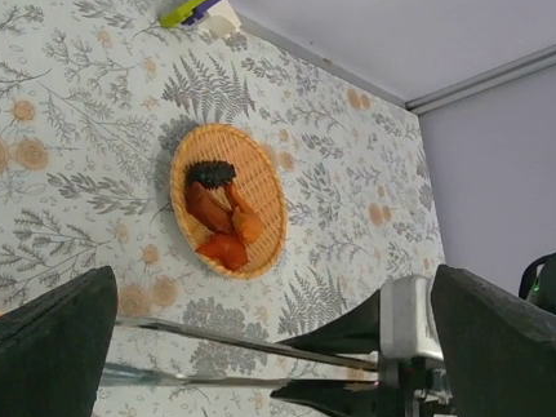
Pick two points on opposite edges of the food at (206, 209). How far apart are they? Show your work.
Physical span ≈ 6.8 cm
Endpoints: (187, 189), (230, 234)
Span in the image = sqrt((230 - 187)^2 + (234 - 189)^2) = 62 px
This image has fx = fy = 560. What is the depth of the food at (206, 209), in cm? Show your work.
Depth = focal length * physical span / span in the image = 560 * 6.8 / 62 = 61.4 cm
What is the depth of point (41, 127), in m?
0.49
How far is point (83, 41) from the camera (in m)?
0.54
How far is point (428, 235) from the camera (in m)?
1.05
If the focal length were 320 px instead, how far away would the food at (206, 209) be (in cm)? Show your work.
Depth = focal length * physical span / span in the image = 320 * 6.8 / 62 = 35.1 cm
